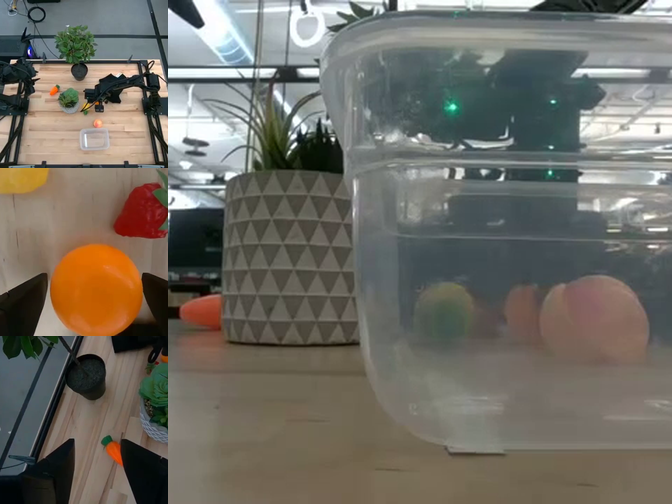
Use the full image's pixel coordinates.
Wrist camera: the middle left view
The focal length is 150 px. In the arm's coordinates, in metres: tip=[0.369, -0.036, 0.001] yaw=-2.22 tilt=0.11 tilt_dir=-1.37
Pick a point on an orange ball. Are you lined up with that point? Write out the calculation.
Orange ball: pixel (95, 290)
Spot straight below the gripper: (97, 278)
Offset right in the image ≈ -0.006 m
Offset up in the image ≈ 0.004 m
Image right, in the arm's axes = (cos(yaw), sin(yaw)) = (cos(-2.22), sin(-2.22)) = (-0.605, -0.797)
Image up, in the arm's axes = (-sin(yaw), cos(yaw)) = (0.797, -0.605)
Move = offset right × image right + offset up × image up = -0.006 × (-0.605, -0.797) + 0.004 × (0.797, -0.605) = (0.007, 0.002) m
Target = tip + move = (0.369, -0.036) + (0.007, 0.002) = (0.376, -0.034) m
Length of the move = √(0.007² + 0.002²) = 0.007 m
Lined up (within 0.02 m)? 0.007 < 0.02, so yes
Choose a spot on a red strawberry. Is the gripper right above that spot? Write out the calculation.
Red strawberry: pixel (147, 212)
Spot straight below the gripper: (97, 278)
Offset right in the image ≈ 0.024 m
Offset up in the image ≈ 0.047 m
Image right, in the arm's axes = (cos(yaw), sin(yaw)) = (cos(-2.22), sin(-2.22)) = (-0.605, -0.797)
Image up, in the arm's axes = (-sin(yaw), cos(yaw)) = (0.797, -0.605)
Move = offset right × image right + offset up × image up = 0.024 × (-0.605, -0.797) + 0.047 × (0.797, -0.605) = (0.023, -0.048) m
Target = tip + move = (0.369, -0.036) + (0.023, -0.048) = (0.392, -0.084) m
Length of the move = √(0.023² + (-0.048)²) = 0.053 m
Lined up (within 0.02 m)? 0.053 ≥ 0.02, so no
